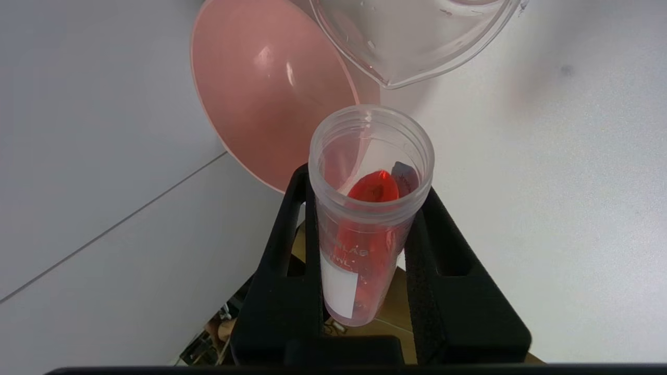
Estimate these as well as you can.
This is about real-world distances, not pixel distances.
Question: How long would a straight line from point 279,132 to point 398,221 be? A rough figure will do.
Answer: 0.23 metres.

Question: Is point 398,221 more remote from the camera than point 279,132? Write 1 for yes and 0 for no.
Answer: 0

Question: hey which is further back, point 369,97 or point 295,108
Answer: Point 295,108.

Question: Given point 517,288 and point 553,216, return the one farther from the camera.
Answer: Point 517,288.

Question: How far apart are point 369,97 and point 521,229 in real space, point to point? A rough figure will do.
Answer: 0.17 metres.

Question: Point 521,229 — depth? A rough figure will do.
Answer: 0.26 metres.

Question: how far between point 553,216 and point 517,288
A rough figure will do.
Answer: 0.09 metres.

